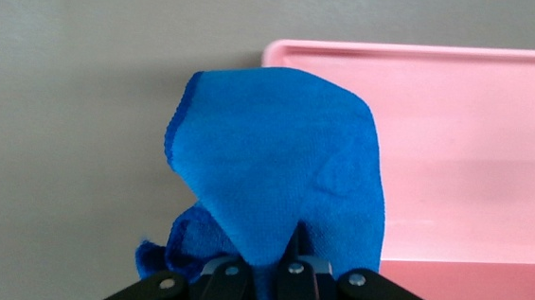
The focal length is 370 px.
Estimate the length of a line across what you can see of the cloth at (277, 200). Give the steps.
True size ≈ 9.6 cm
Edges: (181, 177), (385, 227)
Size in pixels = sqrt((385 - 181)^2 + (227 - 177)^2) = 210 px
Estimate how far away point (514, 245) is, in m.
0.39
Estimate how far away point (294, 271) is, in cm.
11.6
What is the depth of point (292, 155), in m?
0.15
